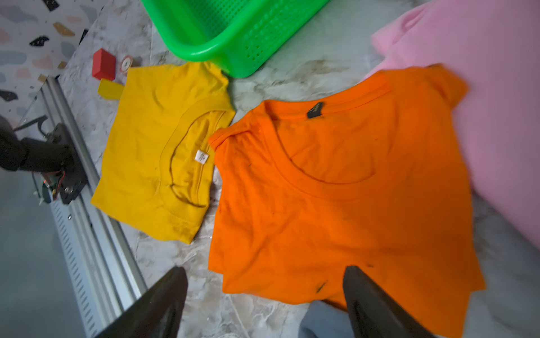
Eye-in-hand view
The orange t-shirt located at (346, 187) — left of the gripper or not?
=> No
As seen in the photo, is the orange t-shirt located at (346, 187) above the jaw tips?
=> Yes
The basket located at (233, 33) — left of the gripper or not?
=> Yes
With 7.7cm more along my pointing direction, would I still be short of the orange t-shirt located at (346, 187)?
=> Yes
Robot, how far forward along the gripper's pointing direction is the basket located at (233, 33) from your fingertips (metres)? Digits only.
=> 0.158
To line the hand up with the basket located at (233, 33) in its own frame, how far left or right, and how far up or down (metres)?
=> left by 0.034, up by 0.115
